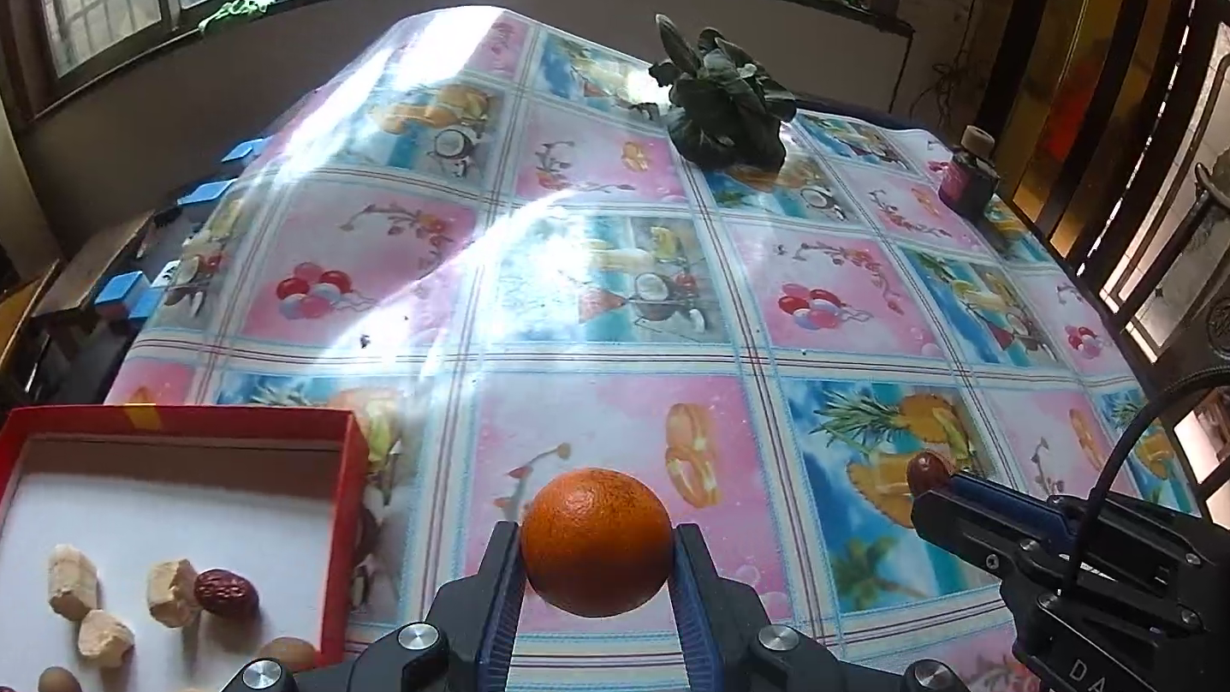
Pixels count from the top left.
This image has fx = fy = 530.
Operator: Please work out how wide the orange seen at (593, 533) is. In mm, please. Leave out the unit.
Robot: 32
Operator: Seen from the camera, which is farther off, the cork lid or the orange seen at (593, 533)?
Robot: cork lid
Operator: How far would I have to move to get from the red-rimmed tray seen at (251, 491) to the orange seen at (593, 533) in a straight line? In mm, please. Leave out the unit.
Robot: 180
